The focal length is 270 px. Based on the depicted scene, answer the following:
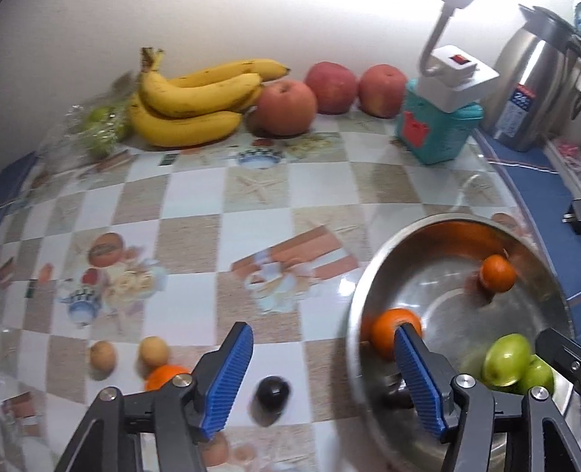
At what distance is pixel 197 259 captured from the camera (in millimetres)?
230

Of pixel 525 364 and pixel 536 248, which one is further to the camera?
pixel 536 248

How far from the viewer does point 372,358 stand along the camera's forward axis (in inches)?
6.59

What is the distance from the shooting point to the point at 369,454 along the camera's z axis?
0.140 metres

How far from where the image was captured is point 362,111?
0.360 metres

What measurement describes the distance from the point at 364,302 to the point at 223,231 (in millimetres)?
141

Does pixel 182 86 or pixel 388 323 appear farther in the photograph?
pixel 182 86

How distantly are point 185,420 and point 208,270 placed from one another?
0.571ft

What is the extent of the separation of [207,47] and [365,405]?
471mm

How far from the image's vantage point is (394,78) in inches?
12.07

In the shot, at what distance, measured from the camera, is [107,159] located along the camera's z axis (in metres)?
0.321

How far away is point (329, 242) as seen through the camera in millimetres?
235

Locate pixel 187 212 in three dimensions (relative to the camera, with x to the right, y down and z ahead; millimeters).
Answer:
(-103, -24, 258)

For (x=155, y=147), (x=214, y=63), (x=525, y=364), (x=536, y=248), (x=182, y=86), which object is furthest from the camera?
(x=214, y=63)

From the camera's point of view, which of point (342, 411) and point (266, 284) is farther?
point (266, 284)

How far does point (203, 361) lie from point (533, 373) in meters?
0.238

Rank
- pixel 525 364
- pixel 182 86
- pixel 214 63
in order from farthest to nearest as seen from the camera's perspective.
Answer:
pixel 214 63
pixel 182 86
pixel 525 364

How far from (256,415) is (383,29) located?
0.503 m

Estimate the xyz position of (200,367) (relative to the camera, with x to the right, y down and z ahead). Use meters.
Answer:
(-0.031, 0.043, 0.081)

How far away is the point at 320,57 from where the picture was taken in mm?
355

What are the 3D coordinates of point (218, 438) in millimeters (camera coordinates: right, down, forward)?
(-57, 142, 150)

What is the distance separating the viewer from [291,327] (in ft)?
0.646

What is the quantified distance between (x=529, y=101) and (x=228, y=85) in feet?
1.447
